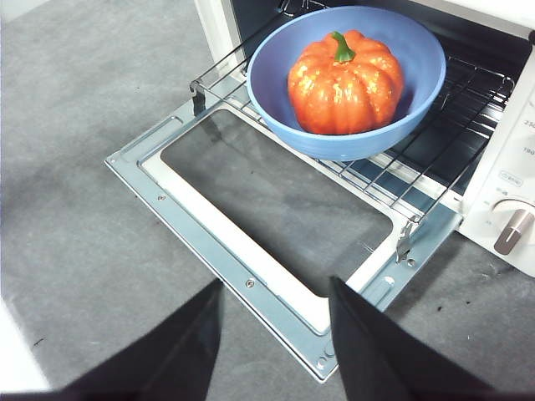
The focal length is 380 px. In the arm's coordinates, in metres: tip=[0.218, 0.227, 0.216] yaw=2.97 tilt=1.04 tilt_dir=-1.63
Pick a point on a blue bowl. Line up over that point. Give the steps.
Blue bowl: pixel (419, 52)
Spot straight below the gripper: below the image
Offset right in the image ≈ 0.094 m
Offset up in the image ≈ 0.197 m
Image right, in the arm's axes = (cos(yaw), sin(yaw)) = (cos(2.97), sin(2.97)) = (-0.985, 0.171)
Image up, in the arm's axes = (-sin(yaw), cos(yaw)) = (-0.171, -0.985)
Move = offset right × image right + offset up × image up = 0.094 × (-0.985, 0.171) + 0.197 × (-0.171, -0.985) = (-0.126, -0.178) m
Goal = tip + move = (0.218, 0.227) + (-0.126, -0.178) = (0.092, 0.049) m
Length of the move = √((-0.126)² + (-0.178)²) = 0.218 m
Lined up already (within 0.02 m)? 0.218 ≥ 0.02, so no
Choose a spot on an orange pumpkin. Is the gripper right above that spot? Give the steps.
Orange pumpkin: pixel (346, 77)
Spot straight below the gripper: below the image
Offset right in the image ≈ 0.039 m
Offset up in the image ≈ 0.166 m
Image right, in the arm's axes = (cos(yaw), sin(yaw)) = (cos(2.97), sin(2.97)) = (-0.985, 0.171)
Image up, in the arm's axes = (-sin(yaw), cos(yaw)) = (-0.171, -0.985)
Move = offset right × image right + offset up × image up = 0.039 × (-0.985, 0.171) + 0.166 × (-0.171, -0.985) = (-0.067, -0.157) m
Goal = tip + move = (0.218, 0.227) + (-0.067, -0.157) = (0.151, 0.070) m
Length of the move = √((-0.067)² + (-0.157)²) = 0.171 m
Lined up (within 0.02 m)? 0.171 ≥ 0.02, so no
